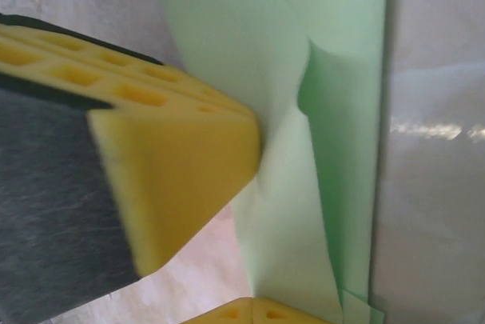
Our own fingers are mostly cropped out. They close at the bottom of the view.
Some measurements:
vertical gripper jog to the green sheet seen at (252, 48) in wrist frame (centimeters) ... up by 7
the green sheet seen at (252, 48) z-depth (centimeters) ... 8
